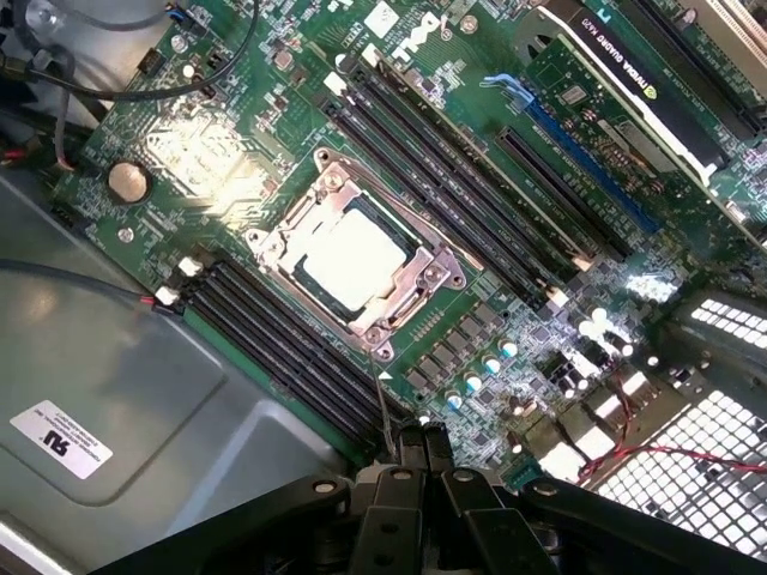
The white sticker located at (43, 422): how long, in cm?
It's 3.0 centimeters long.
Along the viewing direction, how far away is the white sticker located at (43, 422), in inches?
Roughly 6.2 inches.
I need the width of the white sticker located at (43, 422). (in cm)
The white sticker located at (43, 422): about 1.3 centimeters.
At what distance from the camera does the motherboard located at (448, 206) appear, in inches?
I'd say 9.5 inches.
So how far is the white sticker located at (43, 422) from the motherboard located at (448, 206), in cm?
~19.1 centimeters
